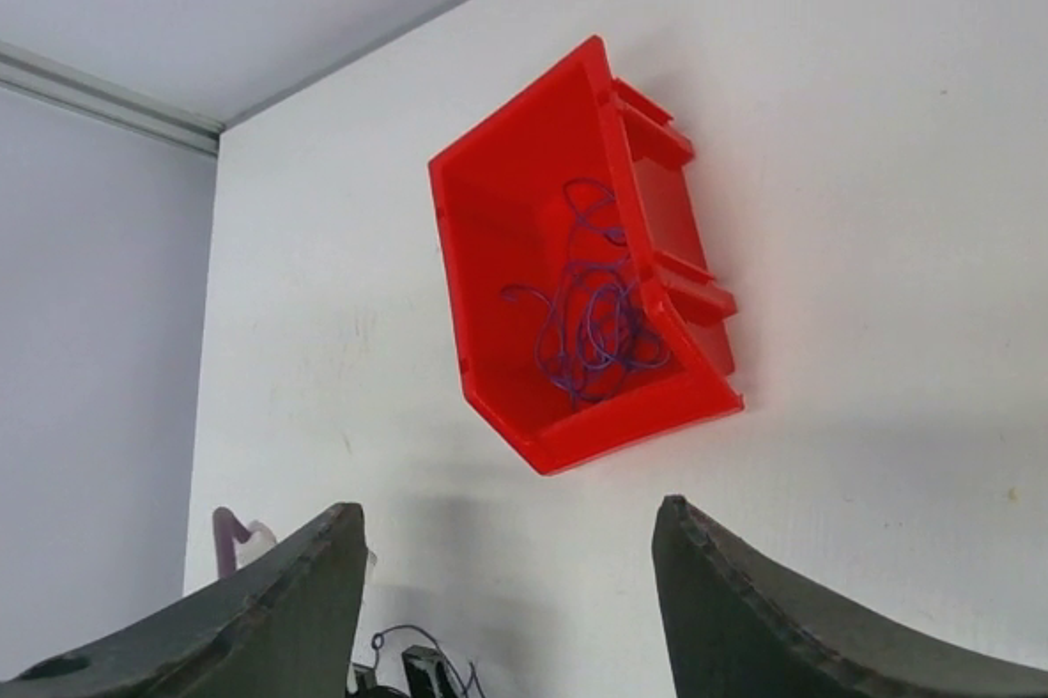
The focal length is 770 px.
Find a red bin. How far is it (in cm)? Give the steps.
Location: (579, 139)
Endpoints: (528, 87), (625, 443)
Apparent size = sqrt((625 - 528)^2 + (443 - 87)^2) = 369 px
True size: about 18.1 cm
Depth = focal length * true size / apparent size = 770 * 18.1 / 369 = 37.8 cm
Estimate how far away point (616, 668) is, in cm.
40.6
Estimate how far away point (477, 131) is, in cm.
39.9
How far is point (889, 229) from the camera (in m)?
0.332
